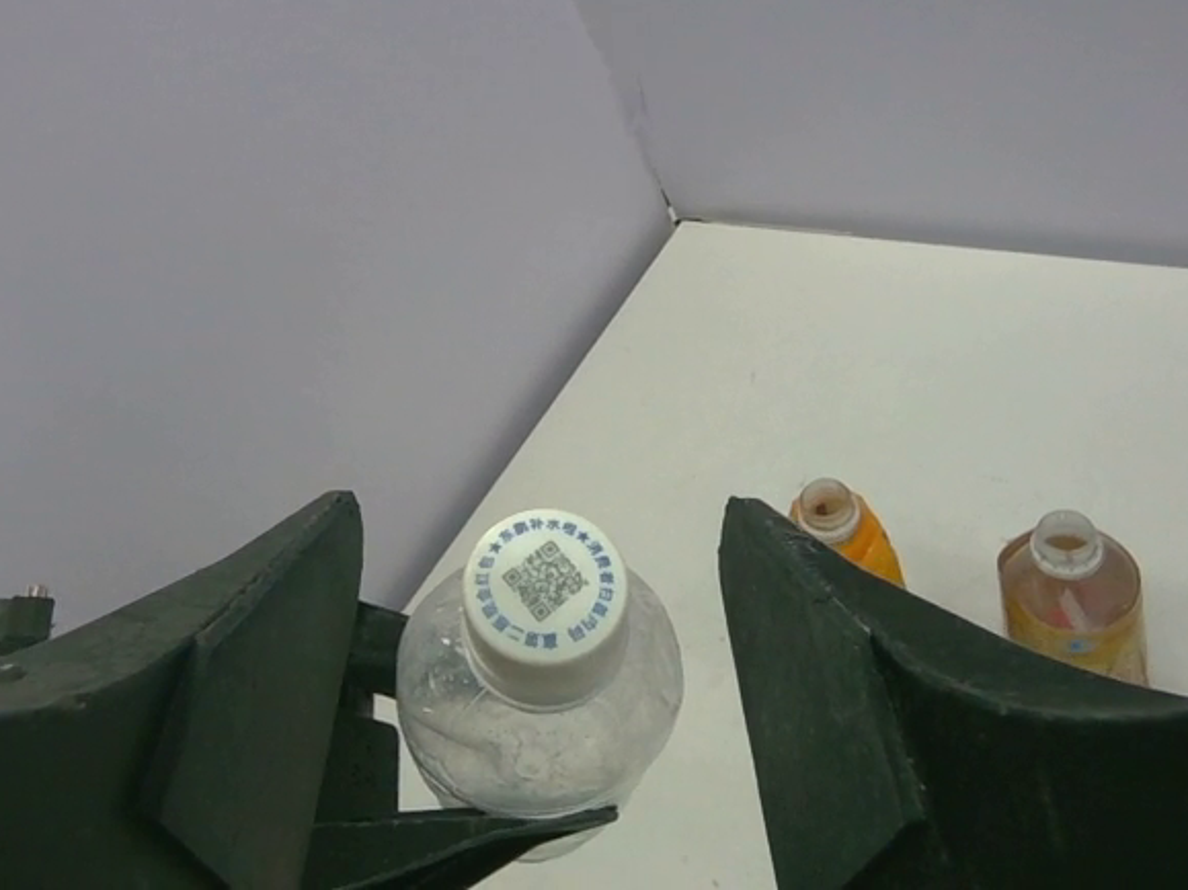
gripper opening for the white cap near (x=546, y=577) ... 0.029 m
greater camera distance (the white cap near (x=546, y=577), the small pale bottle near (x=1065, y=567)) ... The small pale bottle
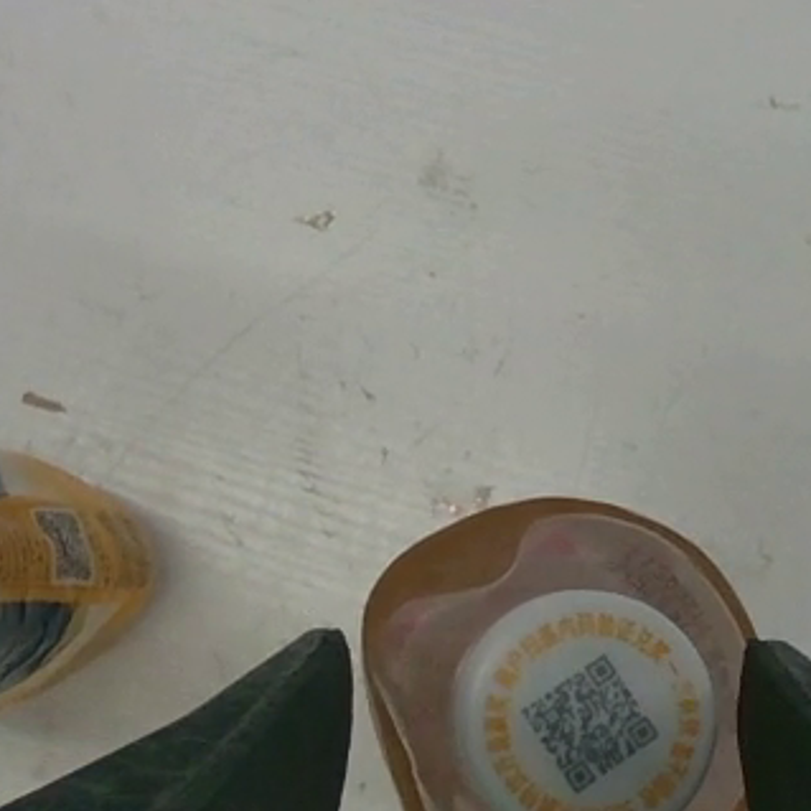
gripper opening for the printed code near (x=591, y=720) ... 0.011 m
